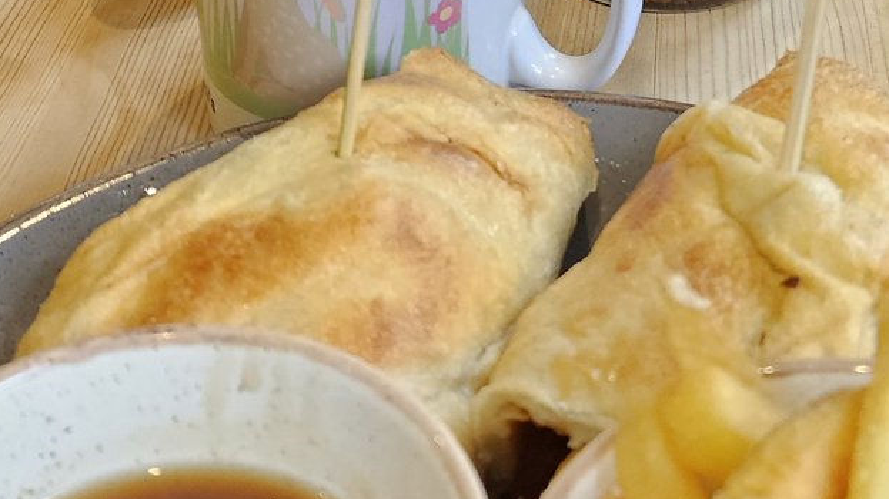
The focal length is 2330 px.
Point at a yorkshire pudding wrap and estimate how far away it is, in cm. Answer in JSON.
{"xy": [353, 231], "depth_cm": 47.3}
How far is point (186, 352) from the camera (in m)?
0.429
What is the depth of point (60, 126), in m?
0.595
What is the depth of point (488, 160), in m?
0.504
